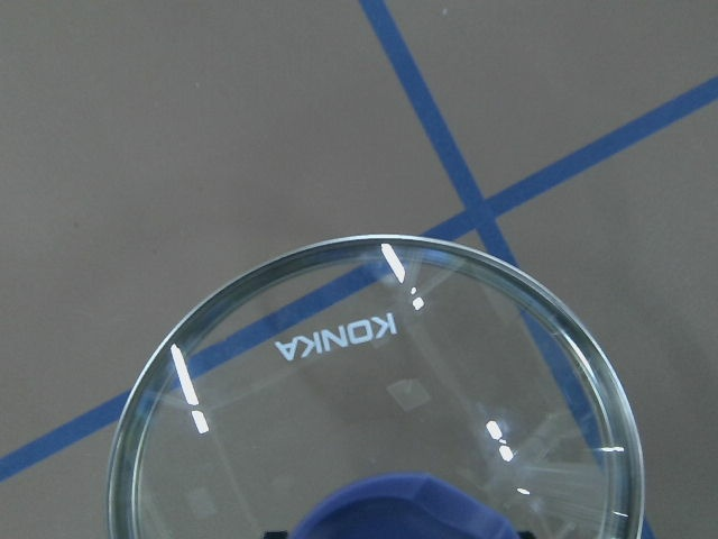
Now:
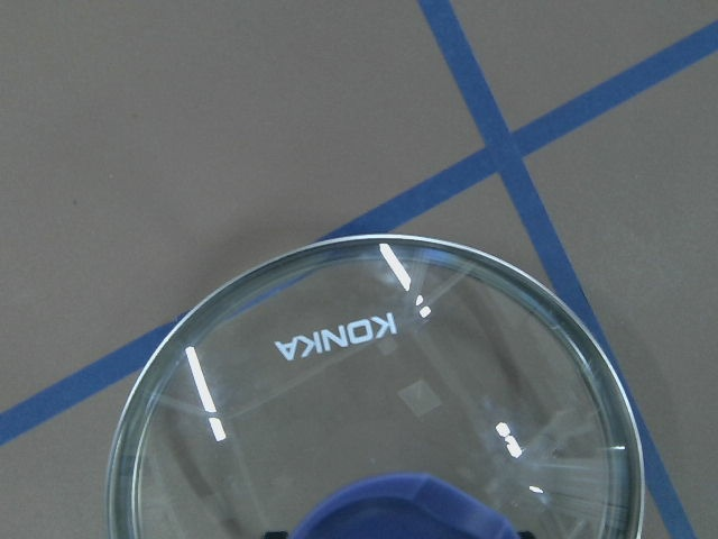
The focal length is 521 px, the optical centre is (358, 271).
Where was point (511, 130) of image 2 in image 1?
[485, 197]
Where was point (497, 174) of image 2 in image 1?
[475, 231]
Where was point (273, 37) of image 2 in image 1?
[300, 130]
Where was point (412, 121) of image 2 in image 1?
[406, 191]
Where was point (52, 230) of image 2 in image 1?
[133, 276]
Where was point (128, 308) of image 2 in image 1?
hidden
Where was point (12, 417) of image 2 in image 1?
[98, 418]
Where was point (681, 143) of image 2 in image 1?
[626, 204]
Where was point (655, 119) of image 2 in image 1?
[603, 186]
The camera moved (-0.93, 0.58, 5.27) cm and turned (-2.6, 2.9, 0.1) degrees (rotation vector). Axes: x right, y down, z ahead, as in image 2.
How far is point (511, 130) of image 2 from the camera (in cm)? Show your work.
In image 1: (485, 197)
Lens distortion: small
Corrected for the turn = (485, 197) rotated by (2.6, -2.9, -0.1) degrees = (458, 173)
Disparity in x = 458 - 511 = -53 px
Pixels from centre = 458 - 358 = 100 px
Depth = (focal length * move right - pixels from centre * move ahead) / disparity = (521 * (-0.93) - 100 * 5.27) / (-53) = (-484.53 - 527) / (-53) = -1011.53 / (-53) = 19.1 cm
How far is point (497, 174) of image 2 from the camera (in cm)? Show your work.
In image 1: (475, 231)
Lens distortion: small
Corrected for the turn = (475, 231) rotated by (2.6, -2.9, -0.1) degrees = (448, 207)
Disparity in x = 448 - 497 = -49 px
Pixels from centre = 448 - 358 = 90 px
Depth = (focal length * move right - pixels from centre * move ahead) / disparity = (521 * (-0.93) - 90 * 5.27) / (-49) = (-484.53 - 474.3) / (-49) = -958.83 / (-49) = 19.6 cm
